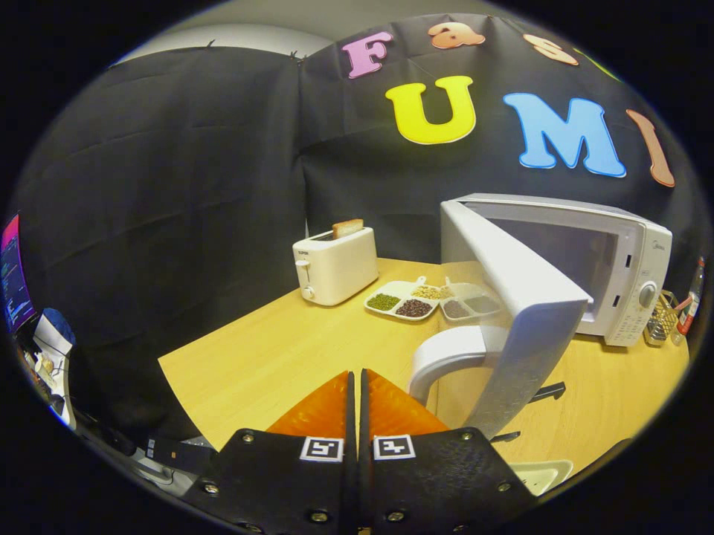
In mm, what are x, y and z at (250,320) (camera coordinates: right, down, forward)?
(-260, 146, 539)

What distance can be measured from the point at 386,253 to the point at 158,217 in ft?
2.63

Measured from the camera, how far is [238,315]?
820 millimetres

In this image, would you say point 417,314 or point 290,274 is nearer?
point 417,314

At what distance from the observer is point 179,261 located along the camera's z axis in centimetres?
63.3

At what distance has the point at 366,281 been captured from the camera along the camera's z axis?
0.63 m

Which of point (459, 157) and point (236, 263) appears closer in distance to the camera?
point (459, 157)

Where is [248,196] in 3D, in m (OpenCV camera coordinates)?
(-0.393, -0.298, 0.787)

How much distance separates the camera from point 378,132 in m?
0.73

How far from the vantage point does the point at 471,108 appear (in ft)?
1.71

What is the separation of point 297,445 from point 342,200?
928mm

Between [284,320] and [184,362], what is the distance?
0.852 feet

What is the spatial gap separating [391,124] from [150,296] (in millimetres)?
1028

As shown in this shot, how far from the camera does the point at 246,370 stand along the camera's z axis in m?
0.36

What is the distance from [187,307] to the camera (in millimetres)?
666

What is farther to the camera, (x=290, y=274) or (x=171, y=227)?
(x=290, y=274)

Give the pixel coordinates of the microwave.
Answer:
(608,270)

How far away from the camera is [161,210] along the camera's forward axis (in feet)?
1.82
